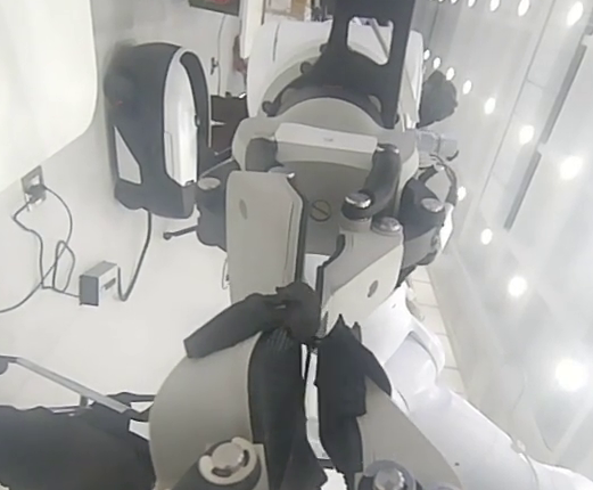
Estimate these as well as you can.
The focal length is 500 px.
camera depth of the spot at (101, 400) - 125.2 centimeters
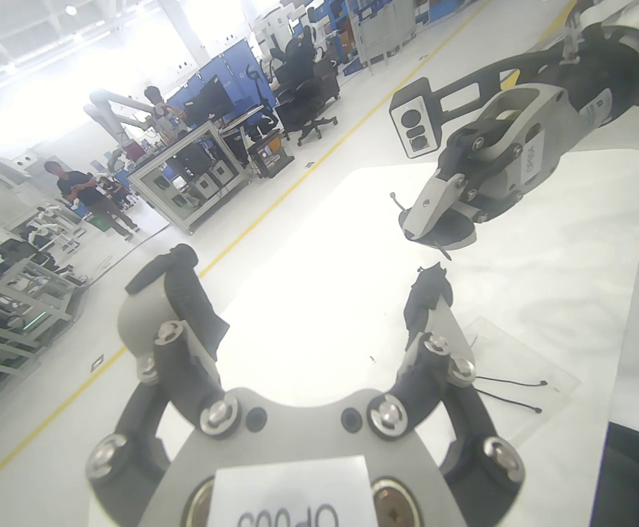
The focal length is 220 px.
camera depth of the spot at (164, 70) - 467.0 centimeters
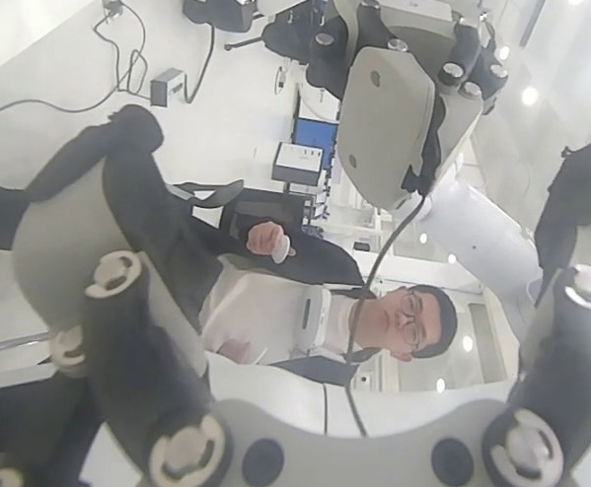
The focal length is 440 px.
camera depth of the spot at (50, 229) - 9.7 centimeters
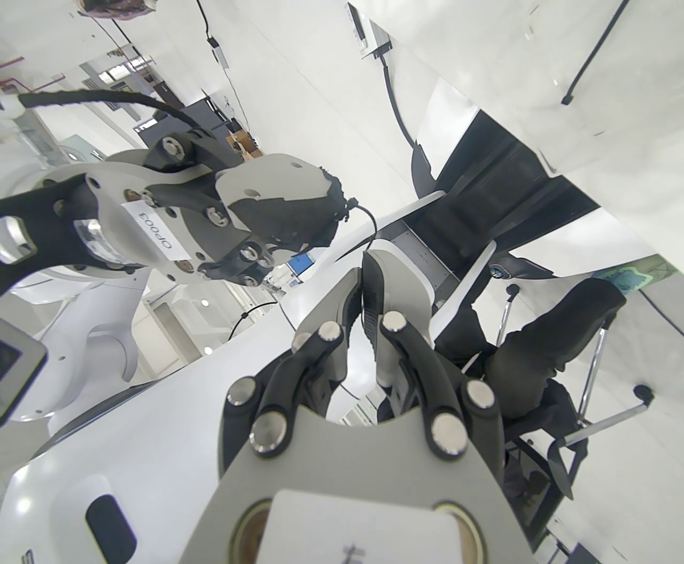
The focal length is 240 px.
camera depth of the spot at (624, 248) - 47.6 centimeters
